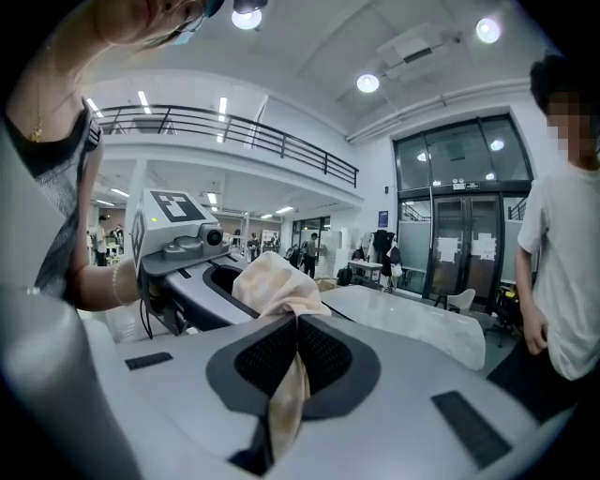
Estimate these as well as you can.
Is the surface at (392, 210) more than 6 m from where the picture was taken? -> no
what's the real distance the surface at (333, 192) to the surface at (271, 128)
Roughly is fine. Use a full sentence. -> The real-world distance between the surface at (333, 192) and the surface at (271, 128) is approximately 2.1 m.
Is the surface at (362, 218) at a shallower depth than the surface at (333, 192)? -> no
Am I right that the surface at (335, 152) is closer to the camera than the surface at (423, 267), or not? -> no
Estimate how far from the lens the surface at (271, 128) is. Roughly is fine. Use a full sentence. -> From the lens, the surface at (271, 128) is about 2.6 m away.
Distance of the surface at (414, 182) relative to the surface at (335, 152)? Roughly is fine. Use a full sentence. -> The 3D distance between the surface at (335, 152) and the surface at (414, 182) comes to 2.4 m.
